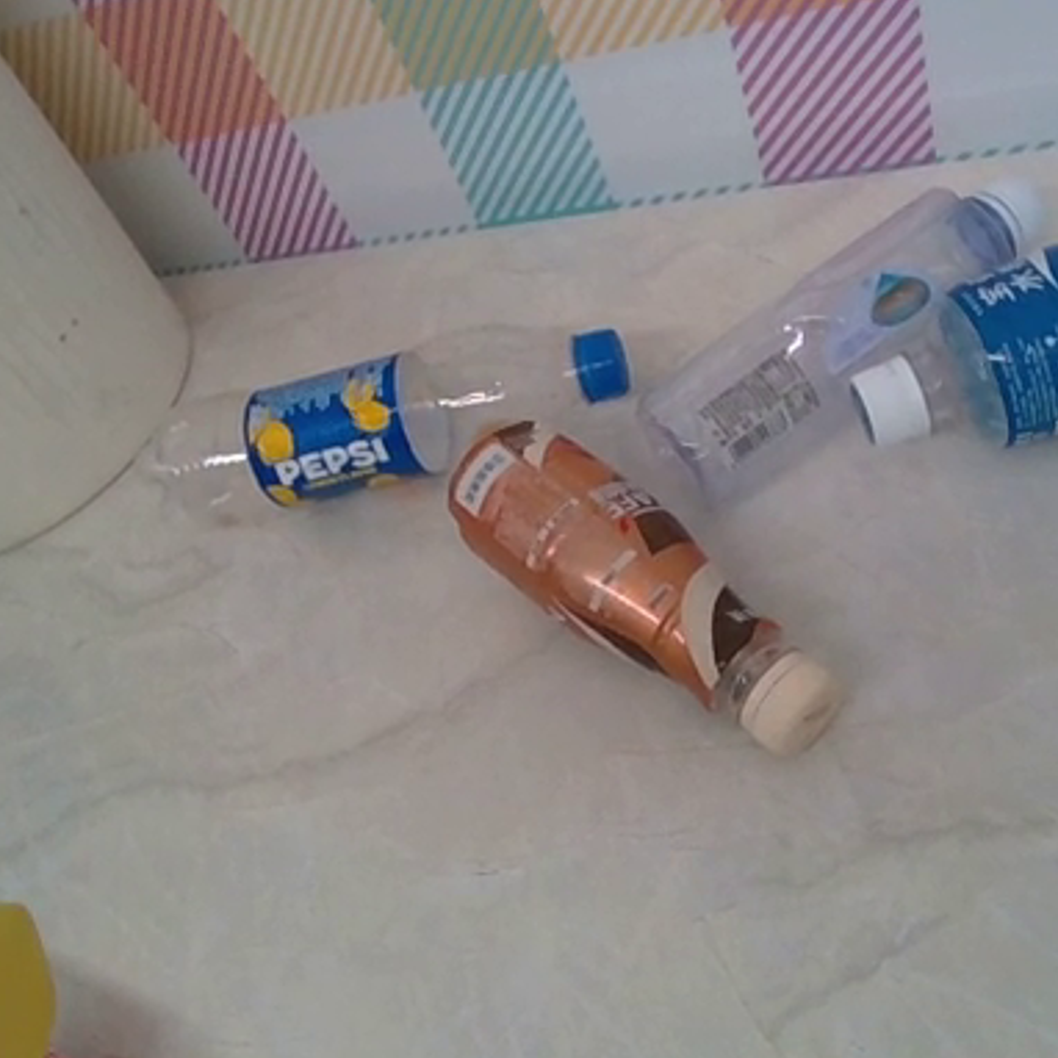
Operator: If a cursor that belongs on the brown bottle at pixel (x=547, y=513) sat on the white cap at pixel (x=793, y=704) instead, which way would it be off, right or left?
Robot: right
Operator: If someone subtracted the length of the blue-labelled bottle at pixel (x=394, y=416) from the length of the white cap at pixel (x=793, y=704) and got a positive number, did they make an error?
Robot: yes
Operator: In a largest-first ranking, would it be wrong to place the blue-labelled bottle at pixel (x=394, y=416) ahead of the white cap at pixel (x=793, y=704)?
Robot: no
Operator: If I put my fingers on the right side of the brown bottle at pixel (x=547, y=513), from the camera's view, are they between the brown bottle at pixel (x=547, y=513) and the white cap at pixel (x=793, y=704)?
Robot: yes
